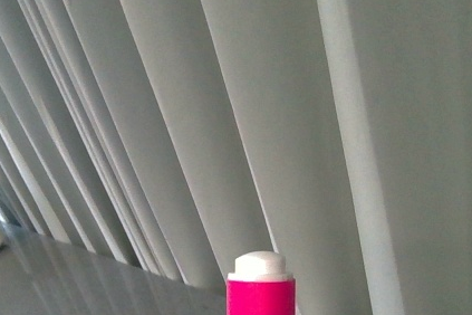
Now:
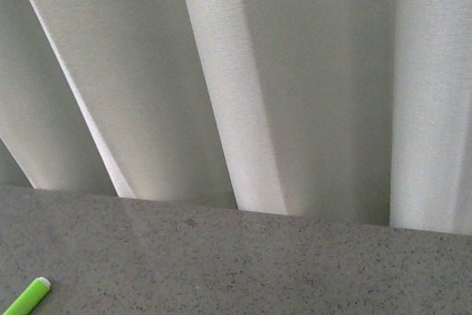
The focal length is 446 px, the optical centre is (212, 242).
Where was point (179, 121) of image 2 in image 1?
[342, 281]
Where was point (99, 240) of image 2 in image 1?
out of view
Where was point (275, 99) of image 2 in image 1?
[409, 290]
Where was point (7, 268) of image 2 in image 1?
out of view
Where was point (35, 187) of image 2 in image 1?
hidden
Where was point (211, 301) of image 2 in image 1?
out of view
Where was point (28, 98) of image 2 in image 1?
[243, 248]
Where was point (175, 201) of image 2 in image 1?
out of view
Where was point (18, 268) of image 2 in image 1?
out of view
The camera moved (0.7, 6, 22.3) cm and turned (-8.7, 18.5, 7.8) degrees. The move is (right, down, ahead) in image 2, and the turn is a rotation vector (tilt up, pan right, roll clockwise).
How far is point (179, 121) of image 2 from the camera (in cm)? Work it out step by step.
Same point in image 1: (342, 281)
Lens distortion: small
Without the rotation = (342, 281) rotated by (8.7, -18.5, -7.8) degrees = (194, 205)
Parallax in y = 205 − 121 = 84 px
Pixels from centre = 205 − 242 = -37 px
Depth = (focal length × move down − pixels from centre × move ahead) / parallax = (446 × 6 − (-37) × 22.3) / 84 = (2676 − (-825.1)) / 84 = 3501.1 / 84 = 41.7 cm
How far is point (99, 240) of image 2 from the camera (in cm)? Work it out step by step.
Same point in image 1: out of view, so can't triangulate
Depth by eye ≈ 44.3 cm
